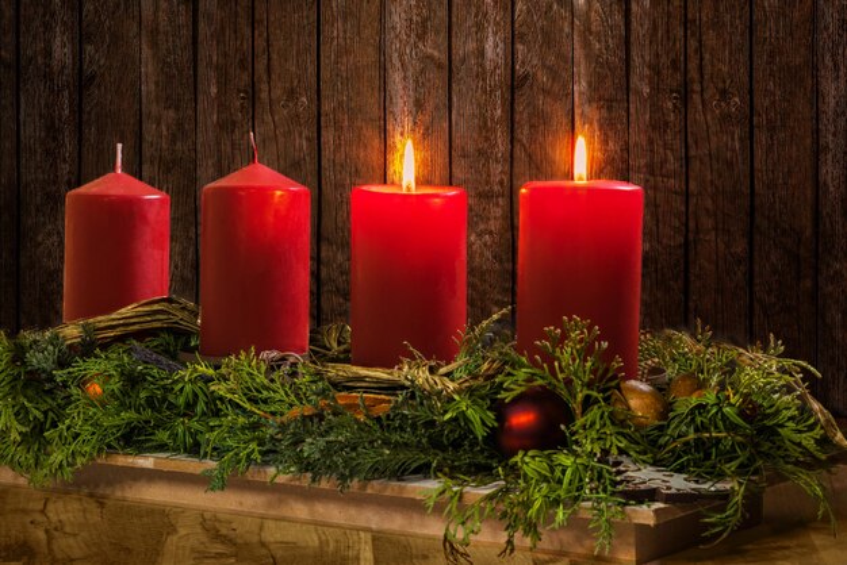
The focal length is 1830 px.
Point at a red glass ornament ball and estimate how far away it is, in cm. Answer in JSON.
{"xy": [532, 422], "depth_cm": 83.4}
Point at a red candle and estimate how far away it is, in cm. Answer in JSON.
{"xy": [579, 261], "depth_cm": 91.8}
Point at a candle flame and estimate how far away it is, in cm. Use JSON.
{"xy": [409, 168], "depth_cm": 98.1}
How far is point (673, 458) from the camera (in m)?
0.843
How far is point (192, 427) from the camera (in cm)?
89.0
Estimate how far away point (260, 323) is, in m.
0.985
